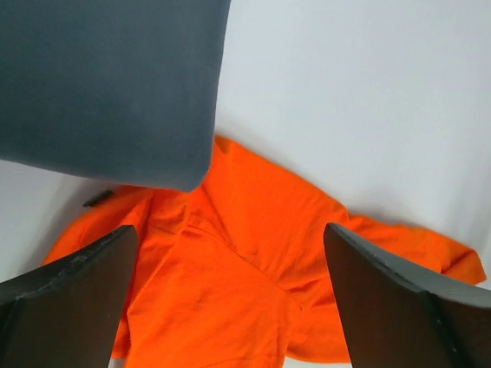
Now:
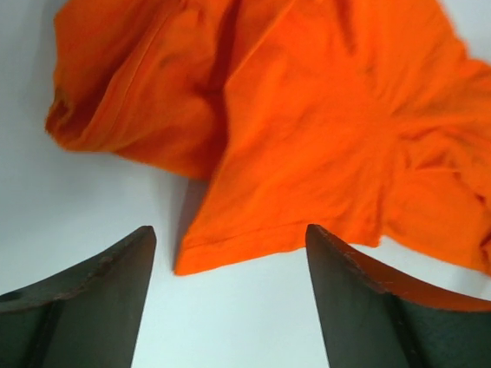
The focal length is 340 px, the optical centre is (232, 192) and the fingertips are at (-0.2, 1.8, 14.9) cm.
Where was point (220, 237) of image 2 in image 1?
out of view
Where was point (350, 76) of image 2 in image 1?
[237, 263]
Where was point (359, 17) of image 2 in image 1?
[237, 227]
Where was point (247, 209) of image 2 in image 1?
[163, 366]
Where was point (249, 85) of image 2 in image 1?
[151, 296]
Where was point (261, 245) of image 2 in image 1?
out of view
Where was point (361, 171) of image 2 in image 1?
[257, 321]
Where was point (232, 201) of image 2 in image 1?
[148, 365]
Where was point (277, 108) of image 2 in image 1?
[177, 299]
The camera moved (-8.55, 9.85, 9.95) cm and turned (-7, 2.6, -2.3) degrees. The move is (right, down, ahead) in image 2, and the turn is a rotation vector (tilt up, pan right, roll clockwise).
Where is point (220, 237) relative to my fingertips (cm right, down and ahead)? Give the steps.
In image 1: out of view, so can't triangulate
Depth by eye ≈ 19.5 cm
Right of the camera = (x - centre x) * depth / focal length = (220 - 232) * 19.5 / 340 = -0.7 cm
Down from the camera = (y - centre y) * depth / focal length = (237 - 192) * 19.5 / 340 = 2.6 cm
Offset = (right, down, depth) - fingertips = (-0.7, 2.6, 19.5) - (-0.2, 1.8, 14.9) = (-0.5, 0.8, 4.6) cm
Would closing now pinch that exact spot? no
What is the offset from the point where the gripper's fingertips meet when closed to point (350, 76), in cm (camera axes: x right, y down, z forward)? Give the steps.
In image 1: (237, 263)
Lens distortion: small
Without the rotation = (237, 263) rotated by (7, -2.6, 2.3) degrees = (220, 220)
Parallax in y = 220 - 76 = 144 px
Pixels from centre = 220 - 192 = 28 px
Depth = (focal length * move down - pixels from centre * move ahead) / parallax = (340 * 9.85 - 28 * 9.95) / 144 = (3349 - 278.6) / 144 = 3070.4 / 144 = 21.3 cm
Right of the camera = (x - centre x) * depth / focal length = (350 - 232) * 21.3 / 340 = 7.4 cm
Down from the camera = (y - centre y) * depth / focal length = (76 - 192) * 21.3 / 340 = -7.3 cm
Offset = (right, down, depth) - fingertips = (7.4, -7.3, 21.3) - (-0.2, 1.8, 14.9) = (7.6, -9.1, 6.4) cm
Would closing now pinch that exact spot? no
